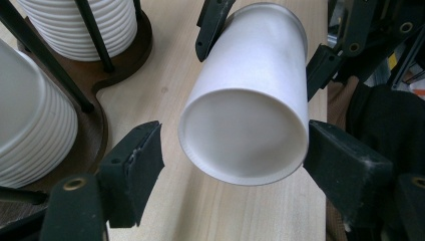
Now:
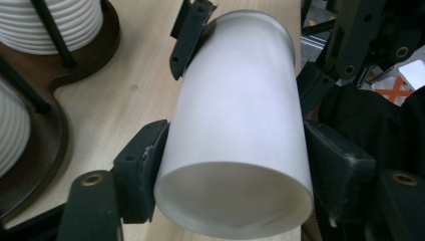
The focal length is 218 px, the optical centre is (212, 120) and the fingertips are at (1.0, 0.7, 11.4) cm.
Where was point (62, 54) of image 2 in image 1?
[104, 60]
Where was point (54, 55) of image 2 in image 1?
[97, 61]
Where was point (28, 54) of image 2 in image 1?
[76, 61]
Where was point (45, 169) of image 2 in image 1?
[90, 161]
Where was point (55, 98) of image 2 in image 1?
[97, 100]
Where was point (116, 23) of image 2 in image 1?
[149, 30]
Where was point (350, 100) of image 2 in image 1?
[380, 101]
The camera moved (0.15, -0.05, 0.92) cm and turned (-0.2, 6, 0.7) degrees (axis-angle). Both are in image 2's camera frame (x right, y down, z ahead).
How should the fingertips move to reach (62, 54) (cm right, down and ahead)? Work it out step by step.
Match in image 1: (104, 60)
Lens distortion: small
Without the rotation = (104, 60) rotated by (0.2, -6, -0.7) degrees = (73, 57)
Disparity in x = 73 - 62 = 11 px
Pixels from centre = 73 - 212 = -139 px
Depth = (focal length * move right - pixels from centre * move ahead) / disparity = (218 * 0.15 - (-139) * 0.92) / 11 = (32.7 - (-127.88)) / 11 = 160.58 / 11 = 14.6 cm
Right of the camera ~ -10.2 cm
Down from the camera ~ -4.5 cm
Offset = (right, down, depth) - fingertips = (-10.2, -4.5, 14.6) - (1.0, 0.7, 11.4) = (-11.2, -5.2, 3.2) cm
Between the fingers? no
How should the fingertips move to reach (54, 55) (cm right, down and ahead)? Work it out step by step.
Match in image 1: (97, 61)
Lens distortion: small, but the parallax is too slight for a reliable depth
Depth ~ 15.6 cm
Right of the camera = (x - centre x) * depth / focal length = (54 - 212) * 15.6 / 218 = -11.3 cm
Down from the camera = (y - centre y) * depth / focal length = (55 - 120) * 15.6 / 218 = -4.7 cm
Offset = (right, down, depth) - fingertips = (-11.3, -4.7, 15.6) - (1.0, 0.7, 11.4) = (-12.3, -5.4, 4.2) cm
Between the fingers? no
